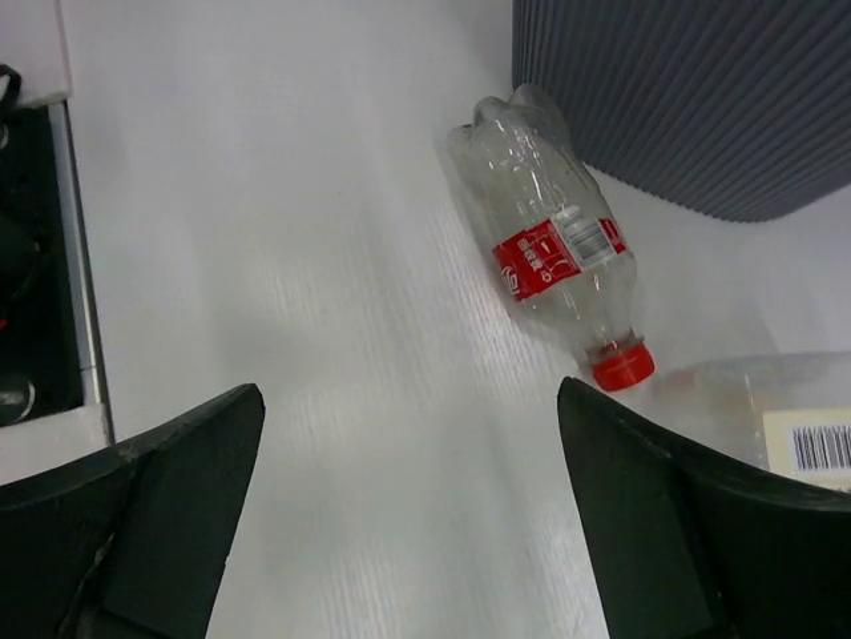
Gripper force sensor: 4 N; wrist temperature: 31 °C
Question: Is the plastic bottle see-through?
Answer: Yes, the plastic bottle is see-through.

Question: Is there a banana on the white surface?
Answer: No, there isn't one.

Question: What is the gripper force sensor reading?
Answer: The gripper force sensor reads 4 N.

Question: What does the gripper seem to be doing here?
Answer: Reaching to pick up a bottle

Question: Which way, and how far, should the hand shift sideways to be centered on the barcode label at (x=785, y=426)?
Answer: right: 14.4 cm

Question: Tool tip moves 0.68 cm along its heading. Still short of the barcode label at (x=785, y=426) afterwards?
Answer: yes

